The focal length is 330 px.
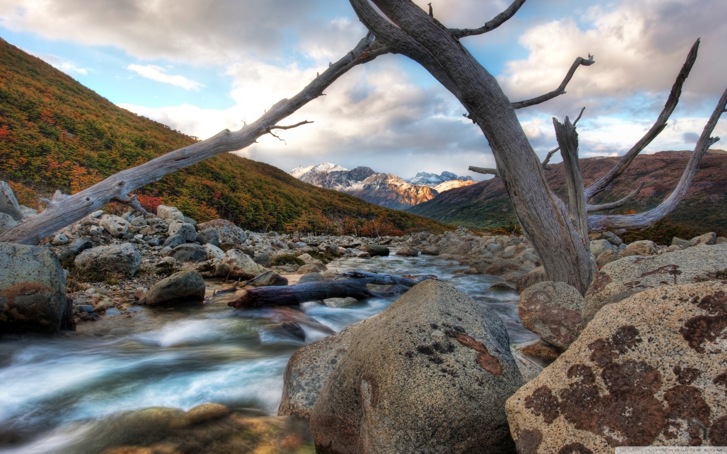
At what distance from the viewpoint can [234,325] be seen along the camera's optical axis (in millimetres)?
5816

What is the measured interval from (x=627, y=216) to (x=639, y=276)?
315 cm

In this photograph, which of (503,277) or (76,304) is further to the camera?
(503,277)

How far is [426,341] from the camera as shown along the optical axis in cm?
219

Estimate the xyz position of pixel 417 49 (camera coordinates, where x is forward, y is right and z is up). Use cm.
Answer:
(391, 64, 208)

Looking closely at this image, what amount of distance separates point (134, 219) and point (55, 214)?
21.4 ft

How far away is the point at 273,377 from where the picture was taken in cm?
409

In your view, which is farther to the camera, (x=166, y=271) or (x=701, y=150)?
(x=166, y=271)

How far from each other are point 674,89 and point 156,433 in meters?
6.94

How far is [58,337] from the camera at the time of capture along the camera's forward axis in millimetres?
4633

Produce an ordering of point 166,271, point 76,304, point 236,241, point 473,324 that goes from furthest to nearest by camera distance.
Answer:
point 236,241 > point 166,271 > point 76,304 > point 473,324

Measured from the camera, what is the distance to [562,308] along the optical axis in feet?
13.4

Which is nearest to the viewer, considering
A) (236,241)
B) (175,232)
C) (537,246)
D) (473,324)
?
(473,324)

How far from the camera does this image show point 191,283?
658cm

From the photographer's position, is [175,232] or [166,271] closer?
[166,271]

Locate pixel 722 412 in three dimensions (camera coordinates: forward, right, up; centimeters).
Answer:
(122, 131, -68)

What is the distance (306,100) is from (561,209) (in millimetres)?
5874

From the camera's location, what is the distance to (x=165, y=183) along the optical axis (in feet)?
74.2

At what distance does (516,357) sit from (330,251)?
14.9 metres

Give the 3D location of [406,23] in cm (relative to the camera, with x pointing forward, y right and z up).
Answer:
(376, 48, 229)

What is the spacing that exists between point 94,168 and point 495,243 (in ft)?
80.6

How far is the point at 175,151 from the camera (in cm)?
710

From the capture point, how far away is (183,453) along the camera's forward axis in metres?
2.51
